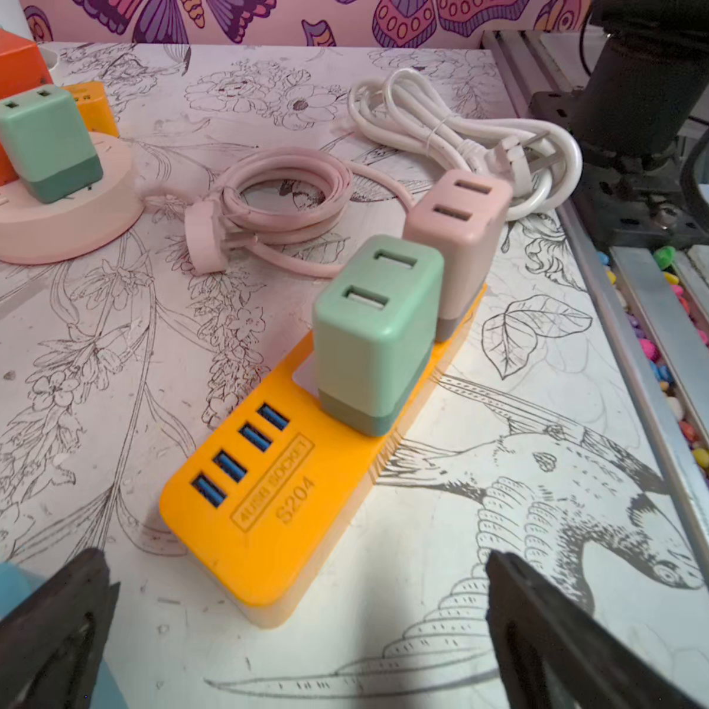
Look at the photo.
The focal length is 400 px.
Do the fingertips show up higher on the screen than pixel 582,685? yes
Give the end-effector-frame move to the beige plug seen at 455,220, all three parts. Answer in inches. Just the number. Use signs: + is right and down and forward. 2.0, -2.5, 2.9
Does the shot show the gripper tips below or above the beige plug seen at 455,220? below
